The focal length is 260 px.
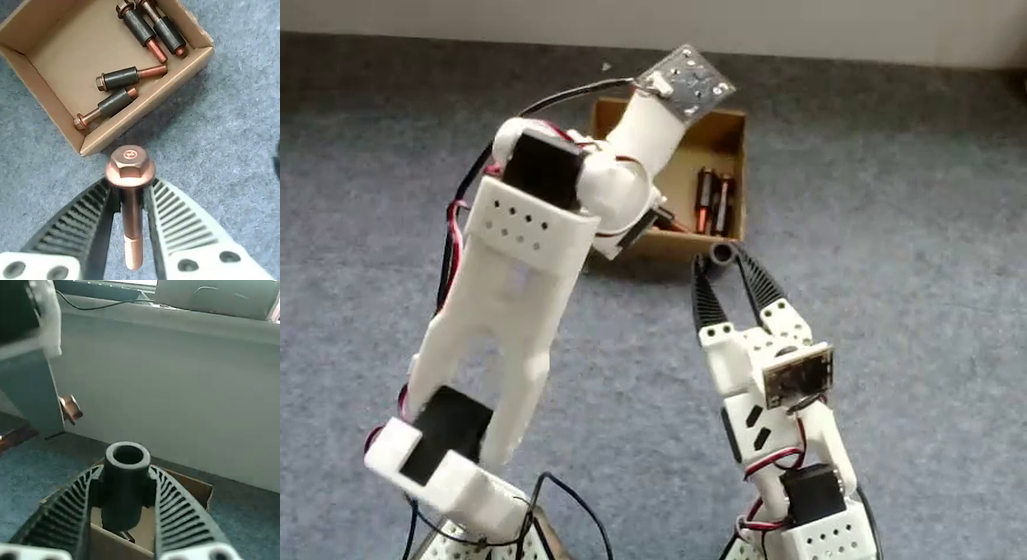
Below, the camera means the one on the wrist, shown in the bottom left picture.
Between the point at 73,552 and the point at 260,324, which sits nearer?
the point at 73,552

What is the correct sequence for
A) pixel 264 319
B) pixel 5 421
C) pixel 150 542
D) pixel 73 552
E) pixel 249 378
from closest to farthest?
pixel 73 552
pixel 150 542
pixel 264 319
pixel 249 378
pixel 5 421

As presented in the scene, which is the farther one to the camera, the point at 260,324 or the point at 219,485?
the point at 219,485

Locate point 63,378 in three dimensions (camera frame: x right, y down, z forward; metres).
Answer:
(-0.153, -0.082, 0.526)

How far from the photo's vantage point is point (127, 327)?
459 millimetres

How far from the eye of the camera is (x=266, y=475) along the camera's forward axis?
0.45 meters

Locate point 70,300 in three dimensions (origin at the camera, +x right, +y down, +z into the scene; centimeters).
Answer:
(-12.0, -20.6, 45.4)

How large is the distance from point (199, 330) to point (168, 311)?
0.184 feet

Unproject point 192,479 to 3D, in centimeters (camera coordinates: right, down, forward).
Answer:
(6.9, 7.9, 34.7)

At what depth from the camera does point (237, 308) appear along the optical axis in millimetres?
375

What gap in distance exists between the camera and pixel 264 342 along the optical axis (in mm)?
384

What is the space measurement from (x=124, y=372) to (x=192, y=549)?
429 mm

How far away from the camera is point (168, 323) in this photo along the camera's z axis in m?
0.41

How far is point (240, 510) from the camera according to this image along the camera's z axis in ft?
1.26

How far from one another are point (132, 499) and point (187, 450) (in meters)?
0.38

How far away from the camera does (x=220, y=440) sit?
18.01 inches

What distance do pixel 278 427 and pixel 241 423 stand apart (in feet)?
0.19

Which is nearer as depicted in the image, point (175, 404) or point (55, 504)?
point (55, 504)

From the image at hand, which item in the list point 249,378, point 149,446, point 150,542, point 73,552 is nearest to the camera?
point 73,552

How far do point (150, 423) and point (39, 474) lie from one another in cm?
20.9

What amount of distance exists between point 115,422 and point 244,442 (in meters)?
0.24

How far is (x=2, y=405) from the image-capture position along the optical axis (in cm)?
59.6

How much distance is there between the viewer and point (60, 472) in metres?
0.41
